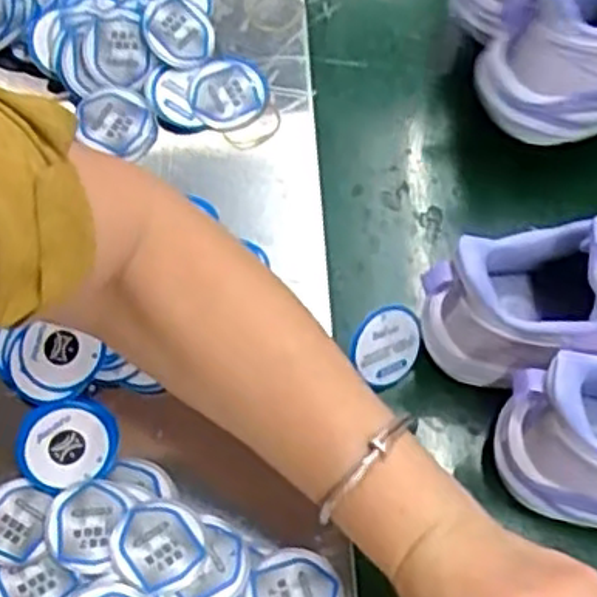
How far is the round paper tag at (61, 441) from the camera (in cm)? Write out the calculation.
Edge pixels: (15, 446), (119, 445)
Actual size ~ 5.6 cm
Apparent size = sqrt((119 - 15)**2 + (446 - 445)**2) = 104 px
Focal length ~ 890 px
Distance = focal length * actual size / apparent size = 890 * 5.6 / 104 = 47.9 cm
